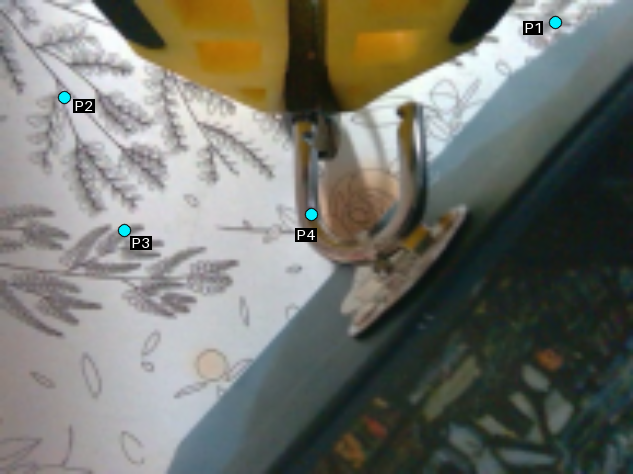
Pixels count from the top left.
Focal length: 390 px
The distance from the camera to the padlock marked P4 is 91mm.
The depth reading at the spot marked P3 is 112mm.
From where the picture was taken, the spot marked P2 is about 110mm away.
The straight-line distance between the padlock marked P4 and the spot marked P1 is 101mm.
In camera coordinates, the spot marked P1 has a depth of 119mm.
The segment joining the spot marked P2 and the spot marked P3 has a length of 42mm.
